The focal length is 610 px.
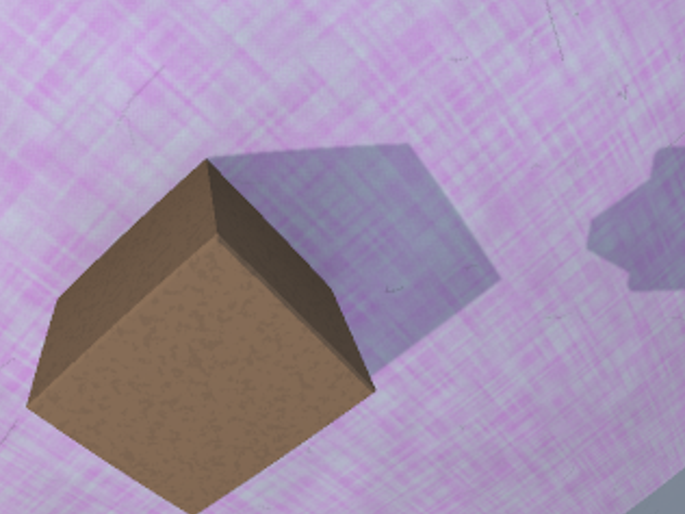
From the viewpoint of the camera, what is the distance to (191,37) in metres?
0.147

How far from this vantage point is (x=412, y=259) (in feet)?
0.630

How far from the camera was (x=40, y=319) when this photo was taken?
0.558 feet

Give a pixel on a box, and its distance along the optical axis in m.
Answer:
(198, 348), 0.127 m

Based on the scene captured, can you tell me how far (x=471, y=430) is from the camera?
23.4cm

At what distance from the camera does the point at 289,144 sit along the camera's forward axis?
0.546 feet

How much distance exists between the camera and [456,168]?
18.2 cm

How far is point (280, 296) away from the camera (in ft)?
0.417

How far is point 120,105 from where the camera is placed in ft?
0.492
